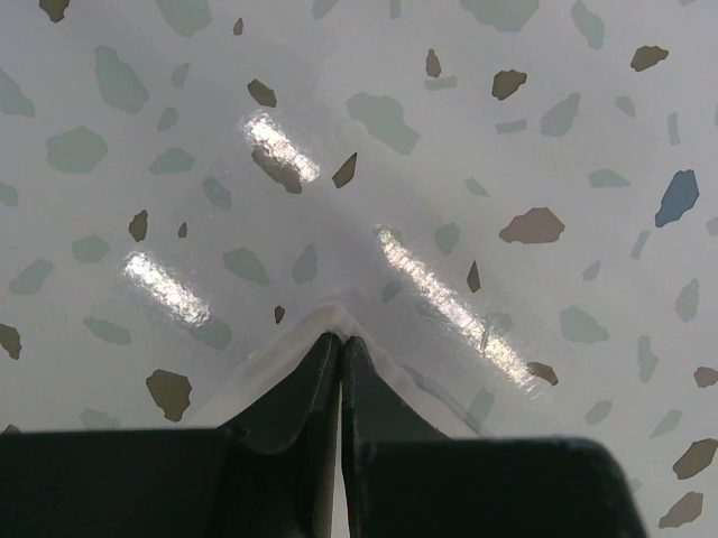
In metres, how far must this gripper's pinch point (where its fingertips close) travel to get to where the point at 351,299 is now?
0.02

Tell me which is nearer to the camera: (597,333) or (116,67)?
(116,67)

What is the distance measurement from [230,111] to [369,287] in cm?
7.4

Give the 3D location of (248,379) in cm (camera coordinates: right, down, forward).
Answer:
(-4.2, 3.8, 15.5)

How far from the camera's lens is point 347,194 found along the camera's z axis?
0.15 m

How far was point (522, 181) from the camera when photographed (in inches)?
5.88

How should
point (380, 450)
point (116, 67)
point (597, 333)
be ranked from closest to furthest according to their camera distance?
point (380, 450)
point (116, 67)
point (597, 333)

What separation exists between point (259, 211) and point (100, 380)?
82mm

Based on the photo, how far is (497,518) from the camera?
30mm

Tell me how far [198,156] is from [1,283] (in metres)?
0.08

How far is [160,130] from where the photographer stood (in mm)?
140

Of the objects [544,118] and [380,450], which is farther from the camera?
[544,118]

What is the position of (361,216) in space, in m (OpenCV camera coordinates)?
(-0.002, -0.019, 0.148)

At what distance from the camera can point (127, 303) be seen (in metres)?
0.15

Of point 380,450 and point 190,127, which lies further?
point 190,127

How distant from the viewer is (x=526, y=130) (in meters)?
0.15

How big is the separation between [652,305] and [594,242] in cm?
3.4

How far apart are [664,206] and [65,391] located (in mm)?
221

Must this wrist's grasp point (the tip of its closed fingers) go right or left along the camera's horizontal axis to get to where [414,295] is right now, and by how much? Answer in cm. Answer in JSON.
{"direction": "right", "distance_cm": 2.5}

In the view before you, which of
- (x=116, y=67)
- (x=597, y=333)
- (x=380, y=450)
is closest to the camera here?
(x=380, y=450)

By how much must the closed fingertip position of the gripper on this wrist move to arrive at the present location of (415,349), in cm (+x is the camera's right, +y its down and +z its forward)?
(2.6, 0.3, 0.8)

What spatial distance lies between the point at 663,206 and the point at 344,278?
116mm

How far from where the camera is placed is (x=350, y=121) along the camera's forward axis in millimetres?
143

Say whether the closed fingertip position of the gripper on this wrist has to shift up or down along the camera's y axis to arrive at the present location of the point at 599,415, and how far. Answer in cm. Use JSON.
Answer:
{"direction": "down", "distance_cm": 3.0}

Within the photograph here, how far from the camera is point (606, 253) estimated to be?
0.509 ft

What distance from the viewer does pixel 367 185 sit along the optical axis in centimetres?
14.7

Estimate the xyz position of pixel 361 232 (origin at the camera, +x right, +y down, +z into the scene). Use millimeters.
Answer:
(-2, -14, 149)
